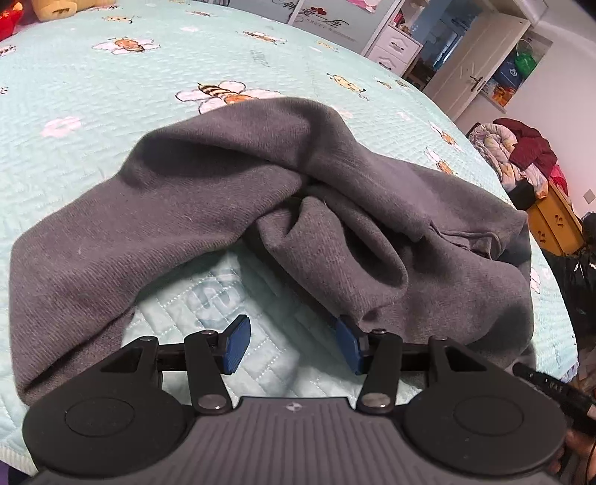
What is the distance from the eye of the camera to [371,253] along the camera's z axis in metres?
0.20

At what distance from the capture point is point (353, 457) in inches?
1.85

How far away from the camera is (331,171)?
196 millimetres

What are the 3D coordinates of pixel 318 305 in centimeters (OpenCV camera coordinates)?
(1.9, 3.9, 21.1)

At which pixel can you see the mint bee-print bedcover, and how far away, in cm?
(112, 93), 26.5 cm

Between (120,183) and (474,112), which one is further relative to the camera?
(474,112)

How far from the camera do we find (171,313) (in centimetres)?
16.7

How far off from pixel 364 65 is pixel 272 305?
126.0 cm

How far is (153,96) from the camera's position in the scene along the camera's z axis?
0.960ft

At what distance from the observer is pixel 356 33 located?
66.84 inches

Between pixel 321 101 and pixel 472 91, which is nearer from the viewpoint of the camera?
pixel 321 101

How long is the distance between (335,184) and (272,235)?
60 mm

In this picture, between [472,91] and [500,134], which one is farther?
[472,91]

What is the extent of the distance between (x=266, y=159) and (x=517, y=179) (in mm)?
1671

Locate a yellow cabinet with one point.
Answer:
(555, 220)

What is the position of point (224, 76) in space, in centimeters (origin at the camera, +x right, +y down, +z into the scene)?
(-11.9, -30.5, 39.9)

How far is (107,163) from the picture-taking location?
0.21 m

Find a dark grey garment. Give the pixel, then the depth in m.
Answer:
[224, 209], 0.190 m

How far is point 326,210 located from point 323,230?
0.02m

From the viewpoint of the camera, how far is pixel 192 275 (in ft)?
0.62
